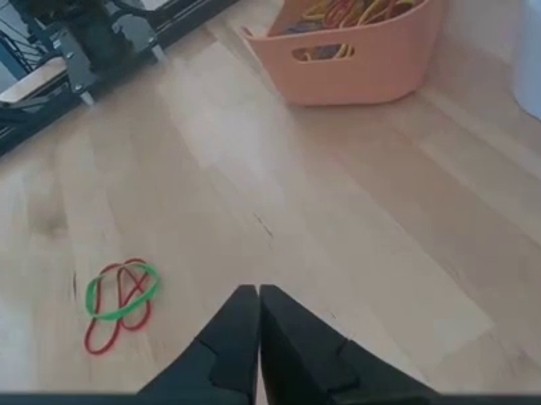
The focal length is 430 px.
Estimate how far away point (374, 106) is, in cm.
34.7
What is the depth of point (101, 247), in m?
0.386
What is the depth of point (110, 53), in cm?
52.9
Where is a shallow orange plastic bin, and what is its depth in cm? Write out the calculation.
Pixel: (363, 79)
Endpoints: (254, 52), (431, 52)
Size in pixels = 431 - 254 = 177 px
Real size ~ 12.9 cm
Distance = focal length * real size / size in pixels = 430 * 12.9 / 177 = 31.3 cm
